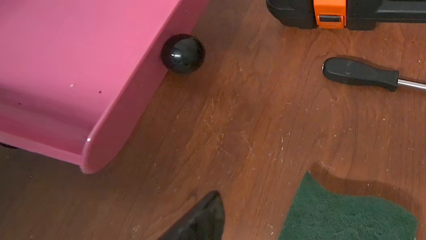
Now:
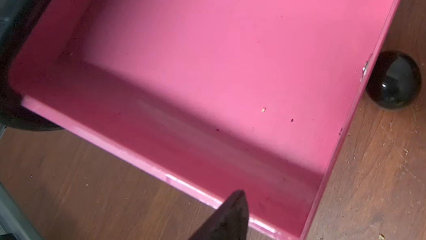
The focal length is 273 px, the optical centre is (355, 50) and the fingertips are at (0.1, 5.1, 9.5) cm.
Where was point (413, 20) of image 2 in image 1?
[236, 39]
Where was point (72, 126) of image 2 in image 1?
out of view
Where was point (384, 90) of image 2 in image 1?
[173, 58]
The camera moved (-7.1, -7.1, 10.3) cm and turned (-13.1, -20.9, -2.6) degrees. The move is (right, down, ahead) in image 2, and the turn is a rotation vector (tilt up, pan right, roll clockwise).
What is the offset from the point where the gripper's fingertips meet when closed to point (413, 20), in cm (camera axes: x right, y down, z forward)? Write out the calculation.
Match in image 1: (236, 39)
Lens distortion: small
With the camera's turn undone = (236, 39) rotated by (13.1, 20.9, 2.6) degrees = (342, -25)
Shift in x = 342 - 413 = -71 px
Pixels from centre = 342 - 355 = -13 px
Depth = (focal length * move right - pixels from centre * move ahead) / shift = (273 * (-7.1) - (-13) * 10.3) / (-71) = (-1938.3 - (-133.9)) / (-71) = -1804.4 / (-71) = 25.4 cm
Right of the camera = (x - centre x) * depth / focal length = (413 - 355) * 25.4 / 273 = 5.4 cm
Down from the camera = (y - centre y) * depth / focal length = (20 - 50) * 25.4 / 273 = -2.8 cm
Offset = (right, down, depth) - fingertips = (5.4, -2.8, 25.4) - (0.1, 5.1, 9.5) = (5.3, -7.9, 15.9) cm
Between the fingers? no
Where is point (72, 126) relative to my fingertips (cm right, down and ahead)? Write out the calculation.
Match in image 1: out of view, so can't triangulate
Estimated depth ≈ 13.2 cm
Right of the camera ≈ -13.7 cm
Down from the camera ≈ 3.4 cm
Offset = (right, down, depth) - fingertips = (-13.7, 3.4, 13.2) - (0.1, 5.1, 9.5) = (-13.8, -1.7, 3.7) cm
Between the fingers? no
